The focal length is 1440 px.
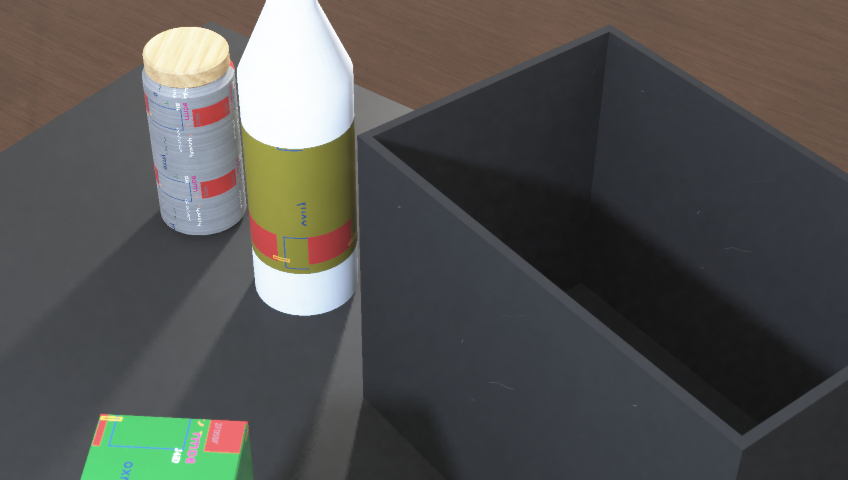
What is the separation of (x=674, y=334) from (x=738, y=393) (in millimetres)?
61

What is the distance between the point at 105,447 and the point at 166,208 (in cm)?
45.3

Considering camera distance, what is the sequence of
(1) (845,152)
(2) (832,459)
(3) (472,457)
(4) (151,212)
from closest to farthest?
(2) (832,459), (3) (472,457), (4) (151,212), (1) (845,152)

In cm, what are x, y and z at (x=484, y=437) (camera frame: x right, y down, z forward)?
(3.6, 11.7, 85.8)

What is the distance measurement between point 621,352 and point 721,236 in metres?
0.24

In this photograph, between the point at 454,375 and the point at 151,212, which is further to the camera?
the point at 151,212

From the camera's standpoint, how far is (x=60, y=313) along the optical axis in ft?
3.40

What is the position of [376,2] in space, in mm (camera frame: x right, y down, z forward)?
(-93, -463, 2817)

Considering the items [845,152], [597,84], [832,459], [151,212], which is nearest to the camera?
[832,459]

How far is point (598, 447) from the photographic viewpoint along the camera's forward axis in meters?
0.76

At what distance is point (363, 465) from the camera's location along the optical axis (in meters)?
0.93

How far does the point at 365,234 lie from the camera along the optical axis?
2.881 feet

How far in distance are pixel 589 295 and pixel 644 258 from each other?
0.251 feet

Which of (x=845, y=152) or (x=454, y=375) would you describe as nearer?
(x=454, y=375)

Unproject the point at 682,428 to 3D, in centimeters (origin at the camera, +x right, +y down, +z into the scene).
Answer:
(12.3, 9.0, 68.9)

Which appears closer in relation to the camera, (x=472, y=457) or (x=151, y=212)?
(x=472, y=457)

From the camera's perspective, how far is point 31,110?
2.53 metres

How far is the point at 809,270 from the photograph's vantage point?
33.92 inches

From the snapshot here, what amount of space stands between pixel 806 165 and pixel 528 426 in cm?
21.9

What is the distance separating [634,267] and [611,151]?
0.286 feet

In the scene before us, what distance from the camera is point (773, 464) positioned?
690mm

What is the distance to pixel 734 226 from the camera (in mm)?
901

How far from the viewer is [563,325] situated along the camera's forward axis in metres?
0.74
